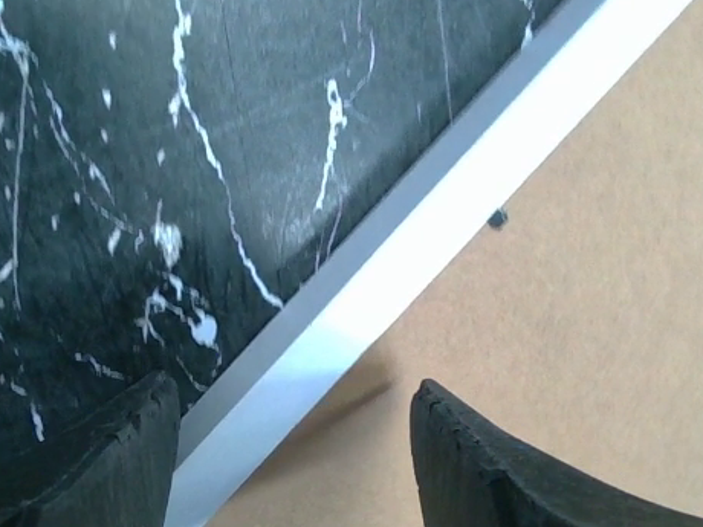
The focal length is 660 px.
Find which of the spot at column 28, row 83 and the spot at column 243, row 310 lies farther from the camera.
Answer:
the spot at column 243, row 310
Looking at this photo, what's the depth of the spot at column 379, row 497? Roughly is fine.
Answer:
171 millimetres
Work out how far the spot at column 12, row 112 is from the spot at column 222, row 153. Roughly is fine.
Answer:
40 millimetres
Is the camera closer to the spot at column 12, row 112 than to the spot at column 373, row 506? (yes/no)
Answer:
yes
